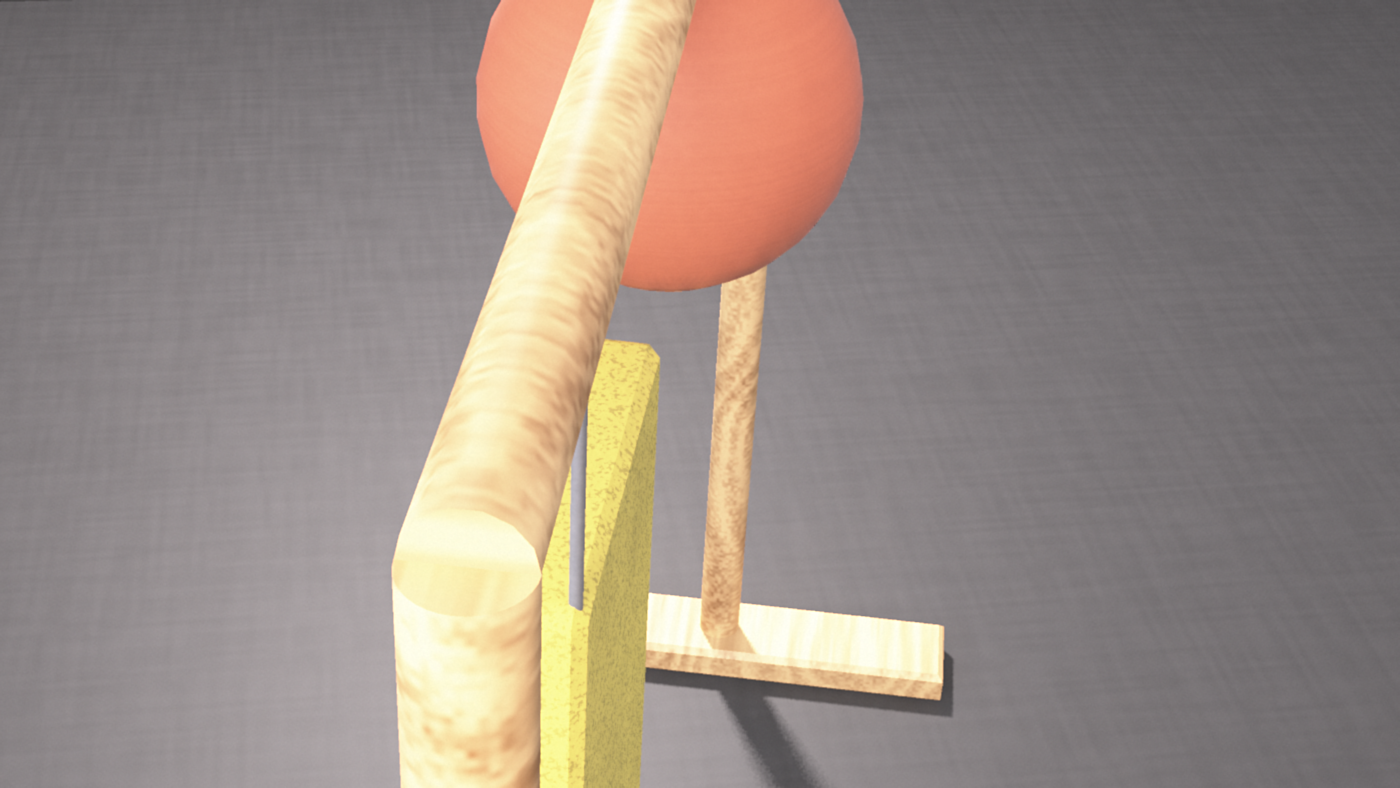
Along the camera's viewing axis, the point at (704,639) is 75cm out.
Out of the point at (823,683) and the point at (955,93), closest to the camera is the point at (823,683).
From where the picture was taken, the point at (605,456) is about 32cm away.
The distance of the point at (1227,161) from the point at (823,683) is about 47cm.
